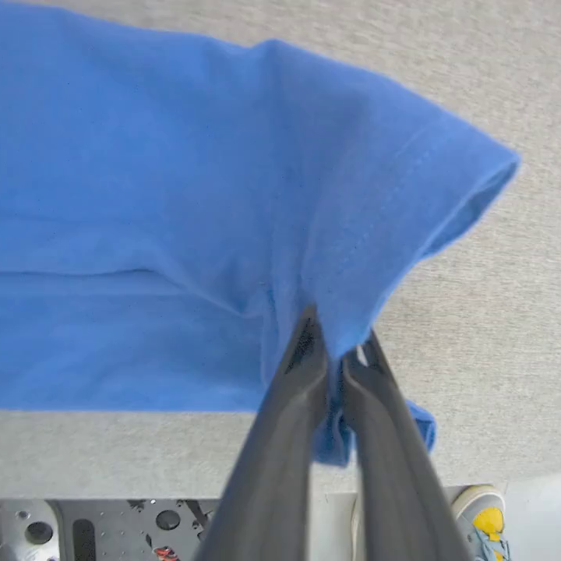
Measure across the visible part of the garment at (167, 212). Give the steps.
Real span ≈ 14.4 cm
Edge pixels: (166, 411), (169, 32)
Span in pixels = √((169 − 166)² + (411 − 32)²) = 379 px
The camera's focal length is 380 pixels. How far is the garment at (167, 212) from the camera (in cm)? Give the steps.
Depth = focal length × real span / span in pixels = 380 × 14.4 / 379 = 14.4 cm
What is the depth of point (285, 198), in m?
0.138
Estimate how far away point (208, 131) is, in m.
0.137
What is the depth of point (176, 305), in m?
0.153
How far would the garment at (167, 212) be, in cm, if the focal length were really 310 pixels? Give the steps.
Depth = focal length × real span / span in pixels = 310 × 14.4 / 379 = 11.8 cm
